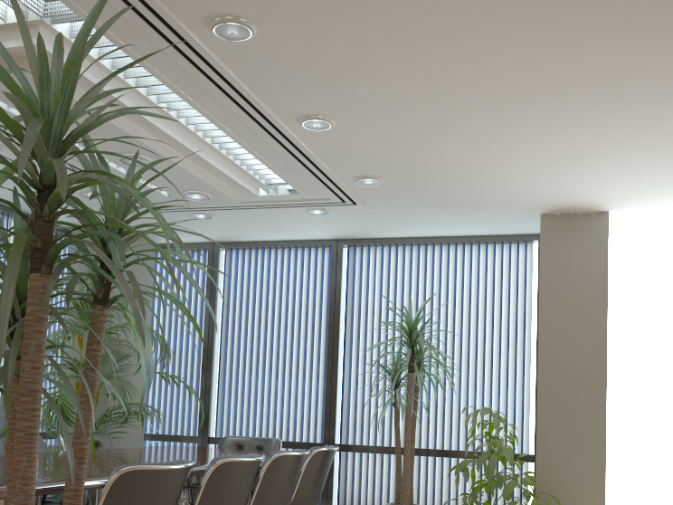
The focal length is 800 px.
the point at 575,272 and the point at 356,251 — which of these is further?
the point at 356,251

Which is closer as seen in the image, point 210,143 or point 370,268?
point 210,143

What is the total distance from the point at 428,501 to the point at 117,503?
5.25 m

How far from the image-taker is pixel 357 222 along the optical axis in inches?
320

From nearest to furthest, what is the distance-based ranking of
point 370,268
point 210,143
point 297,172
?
point 210,143 < point 297,172 < point 370,268

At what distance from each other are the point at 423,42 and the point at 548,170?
7.70 feet

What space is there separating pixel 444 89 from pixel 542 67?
23.4 inches

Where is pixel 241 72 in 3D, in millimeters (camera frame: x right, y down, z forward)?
(-546, -1018, 4704)

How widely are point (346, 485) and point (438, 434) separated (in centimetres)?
117

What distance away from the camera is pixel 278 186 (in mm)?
7224

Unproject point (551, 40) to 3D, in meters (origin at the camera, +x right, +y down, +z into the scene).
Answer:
(1.08, -1.06, 4.16)

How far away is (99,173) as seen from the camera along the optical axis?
74.9 inches

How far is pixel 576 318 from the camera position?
721 cm

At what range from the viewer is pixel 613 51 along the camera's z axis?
4244mm

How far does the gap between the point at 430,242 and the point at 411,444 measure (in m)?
2.22

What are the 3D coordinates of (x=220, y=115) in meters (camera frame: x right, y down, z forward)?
(-0.76, -0.89, 5.38)

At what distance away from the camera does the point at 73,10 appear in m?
4.05

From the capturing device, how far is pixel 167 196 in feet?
24.4

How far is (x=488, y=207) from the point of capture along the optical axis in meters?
7.37

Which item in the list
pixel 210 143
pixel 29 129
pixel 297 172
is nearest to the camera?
pixel 29 129

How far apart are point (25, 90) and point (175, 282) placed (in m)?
0.52

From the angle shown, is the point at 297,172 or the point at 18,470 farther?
the point at 297,172

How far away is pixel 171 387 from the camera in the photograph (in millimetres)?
9374
